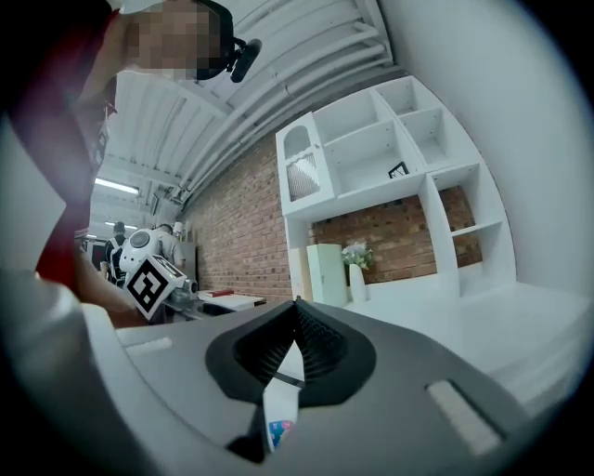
Point (212, 288) to point (414, 256), how far in inches? Leave out the unit.
88.4
Tell me the distance from the viewpoint to point (323, 202). Use inches. Leave out the unit.
25.0
What's the camera depth reading for point (377, 246) in inches? Leave out the unit.
29.5
Guess how far point (212, 288) is from the lens. Use inches. Leave out the unit.
68.2
